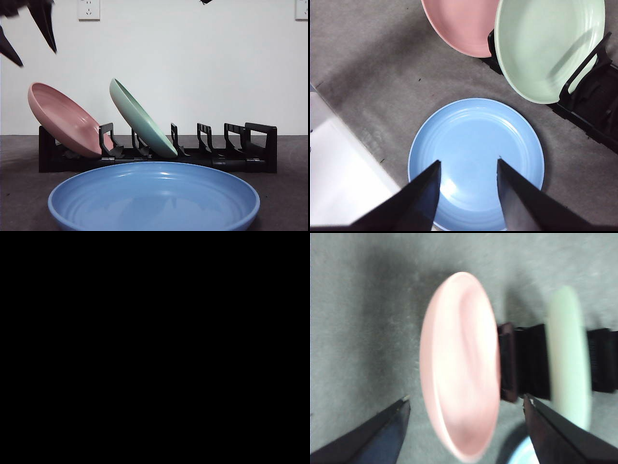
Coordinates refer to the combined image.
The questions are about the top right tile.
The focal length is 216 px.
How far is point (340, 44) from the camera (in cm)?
46.7
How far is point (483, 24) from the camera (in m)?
0.357
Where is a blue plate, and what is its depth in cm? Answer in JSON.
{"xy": [476, 139], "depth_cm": 34.8}
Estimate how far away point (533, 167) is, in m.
0.312
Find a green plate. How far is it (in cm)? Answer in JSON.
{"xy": [545, 48], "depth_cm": 32.5}
